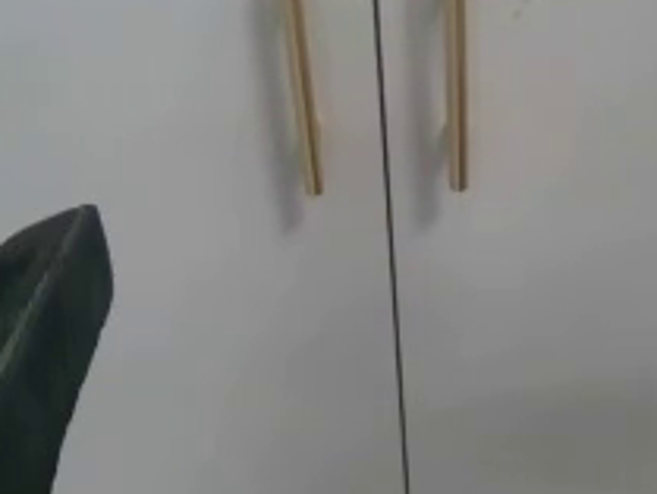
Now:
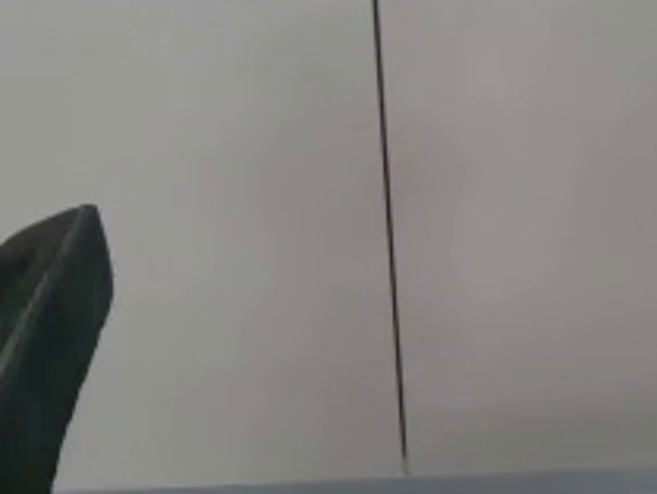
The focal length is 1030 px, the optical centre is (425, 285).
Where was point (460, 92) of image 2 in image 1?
[462, 310]
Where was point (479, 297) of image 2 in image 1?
[478, 458]
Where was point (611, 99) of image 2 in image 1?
[590, 313]
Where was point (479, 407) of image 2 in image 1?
out of view
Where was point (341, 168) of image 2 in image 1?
[359, 366]
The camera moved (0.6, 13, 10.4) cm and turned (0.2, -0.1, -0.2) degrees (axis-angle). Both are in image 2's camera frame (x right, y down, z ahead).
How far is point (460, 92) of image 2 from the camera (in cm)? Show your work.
Match in image 1: (462, 310)
Lens distortion: small
Without the rotation = (462, 310) rotated by (-0.2, 0.1, 0.2) degrees = (464, 314)
Disparity in y = 314 - 92 = 222 px
Pixels from centre = 314 - 285 = 29 px
Depth = (focal length * move down - pixels from centre * move ahead) / disparity = (1030 * 13 - 29 * 10.4) / 222 = (13390 - 301.6) / 222 = 13088.4 / 222 = 59.0 cm
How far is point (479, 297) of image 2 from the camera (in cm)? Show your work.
Match in image 1: (478, 458)
Lens distortion: small
Without the rotation = (478, 458) rotated by (-0.2, 0.1, 0.2) degrees = (479, 462)
Disparity in y = 462 - 297 = 165 px
Pixels from centre = 462 - 285 = 177 px
Depth = (focal length * move down - pixels from centre * move ahead) / disparity = (1030 * 13 - 177 * 10.4) / 165 = (13390 - 1840.8) / 165 = 11549.2 / 165 = 70.0 cm
